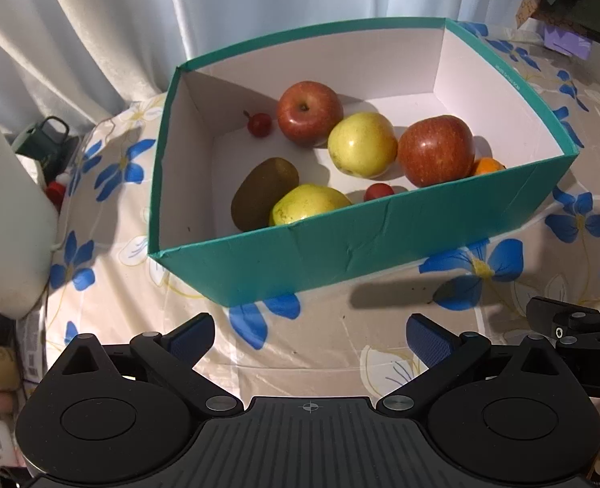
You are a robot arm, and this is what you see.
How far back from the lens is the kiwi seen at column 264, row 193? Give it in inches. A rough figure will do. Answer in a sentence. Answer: The kiwi seen at column 264, row 193 sits 9 inches from the camera.
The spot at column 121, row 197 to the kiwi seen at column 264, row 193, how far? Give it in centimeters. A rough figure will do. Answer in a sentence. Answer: Between the spot at column 121, row 197 and the kiwi seen at column 264, row 193, the distance is 20 centimeters.
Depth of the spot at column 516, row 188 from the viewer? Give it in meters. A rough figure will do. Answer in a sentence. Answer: The z-distance from the camera to the spot at column 516, row 188 is 0.15 meters.
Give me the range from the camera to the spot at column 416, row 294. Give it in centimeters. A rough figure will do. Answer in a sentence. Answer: The estimated depth of the spot at column 416, row 294 from the camera is 22 centimeters.
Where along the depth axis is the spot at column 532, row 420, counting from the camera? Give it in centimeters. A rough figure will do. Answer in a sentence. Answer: The spot at column 532, row 420 lies at roughly 4 centimeters from the camera.
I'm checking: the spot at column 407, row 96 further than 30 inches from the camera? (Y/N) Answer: N.
